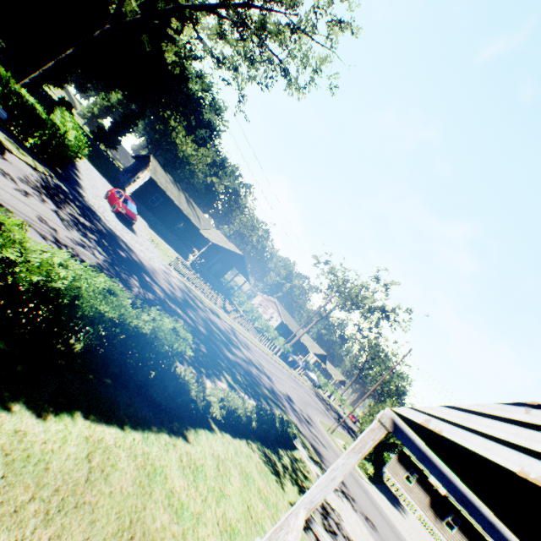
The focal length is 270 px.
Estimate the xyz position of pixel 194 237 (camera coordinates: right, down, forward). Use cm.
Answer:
(-1162, -513, 4156)

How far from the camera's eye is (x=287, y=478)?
10.7 metres

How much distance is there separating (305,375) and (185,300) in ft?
150

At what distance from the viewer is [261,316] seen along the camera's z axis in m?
48.9

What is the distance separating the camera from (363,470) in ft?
82.6

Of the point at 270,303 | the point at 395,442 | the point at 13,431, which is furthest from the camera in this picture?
the point at 270,303

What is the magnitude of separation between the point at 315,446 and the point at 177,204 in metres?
31.7

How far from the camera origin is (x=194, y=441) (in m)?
7.55

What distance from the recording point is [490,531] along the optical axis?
4422mm

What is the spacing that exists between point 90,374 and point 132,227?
2097cm

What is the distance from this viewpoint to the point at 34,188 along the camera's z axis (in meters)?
12.0

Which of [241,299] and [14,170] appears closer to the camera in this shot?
[14,170]

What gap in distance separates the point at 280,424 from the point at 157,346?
8923mm

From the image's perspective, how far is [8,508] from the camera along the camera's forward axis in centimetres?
335

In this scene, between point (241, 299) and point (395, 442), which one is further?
point (241, 299)

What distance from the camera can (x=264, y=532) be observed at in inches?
276

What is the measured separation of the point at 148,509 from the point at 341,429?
38682mm

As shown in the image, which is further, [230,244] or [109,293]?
[230,244]

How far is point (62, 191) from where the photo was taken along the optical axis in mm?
15164

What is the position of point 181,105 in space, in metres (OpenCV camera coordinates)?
(-19.89, -36.87, 60.34)

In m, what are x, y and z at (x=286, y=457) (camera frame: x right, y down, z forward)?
(0.71, 8.53, 12.33)

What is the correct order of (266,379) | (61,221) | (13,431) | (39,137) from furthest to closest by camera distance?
(266,379) > (39,137) > (61,221) > (13,431)

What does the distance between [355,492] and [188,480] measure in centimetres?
1680
